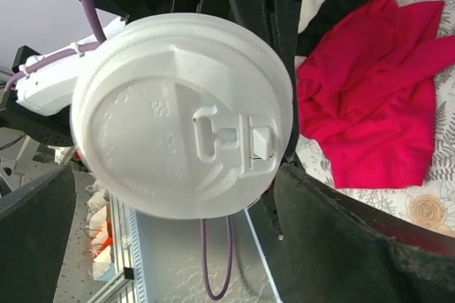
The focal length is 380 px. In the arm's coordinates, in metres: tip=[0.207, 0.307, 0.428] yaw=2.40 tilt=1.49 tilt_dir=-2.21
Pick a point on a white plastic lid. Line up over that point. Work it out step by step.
White plastic lid: at (182, 99)
Spot straight below the gripper: (174, 167)
Gap right in the picture: about 0.029 m
Gap up in the picture: about 0.009 m
Picture right, in the arm's axes = (cos(yaw), sin(yaw)) = (cos(2.40), sin(2.40)) = (-0.737, 0.675)
Picture up, in the arm's axes = (-sin(yaw), cos(yaw)) = (-0.675, -0.737)
Move = gap right * picture right + gap up * picture up = 0.029 * (-0.737, 0.675) + 0.009 * (-0.675, -0.737) = (-0.027, 0.013) m
Goal = tip + move = (0.207, 0.307) + (-0.027, 0.013) = (0.180, 0.320) m
Length of the move = sqrt((-0.027)^2 + 0.013^2) = 0.030 m
Lined up before moving (within 0.02 m)? 0.030 >= 0.02, so no
